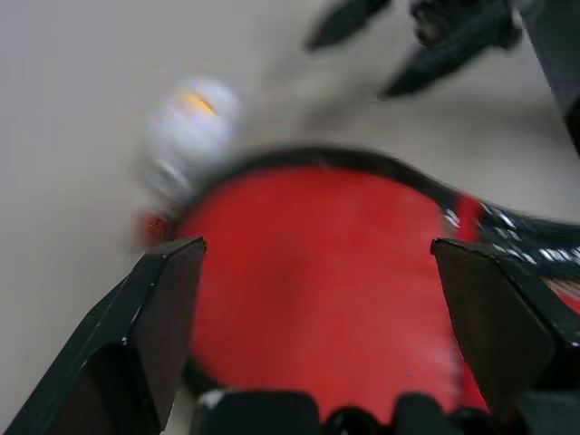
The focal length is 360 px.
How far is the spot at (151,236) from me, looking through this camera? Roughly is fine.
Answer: 20 cm
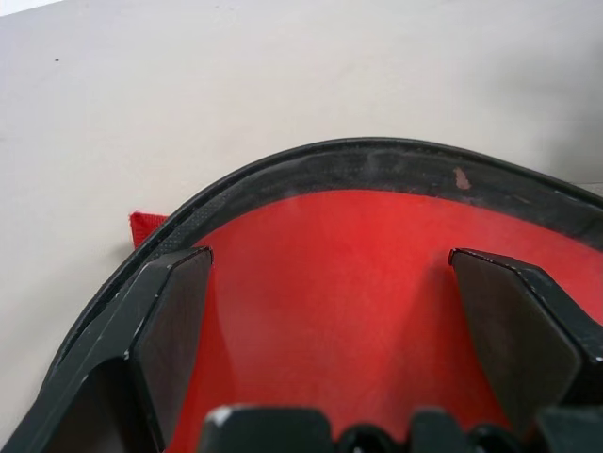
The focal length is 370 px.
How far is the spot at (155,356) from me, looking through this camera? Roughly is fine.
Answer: 6 cm
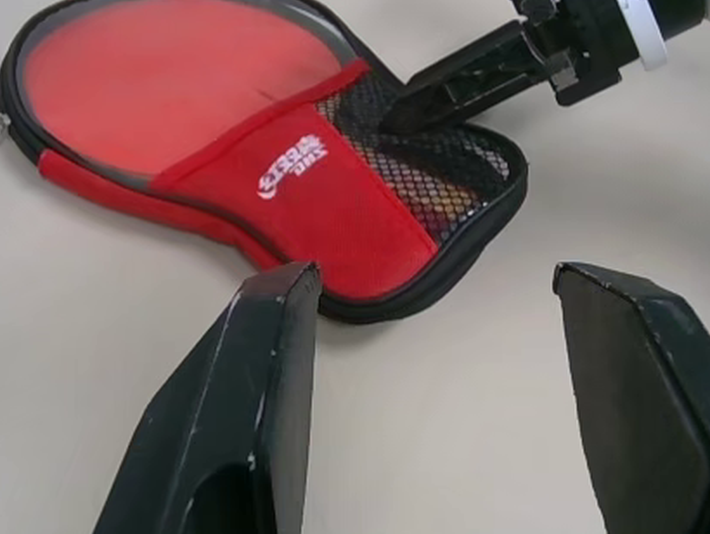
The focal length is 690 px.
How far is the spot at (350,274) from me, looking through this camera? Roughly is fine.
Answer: 26 cm
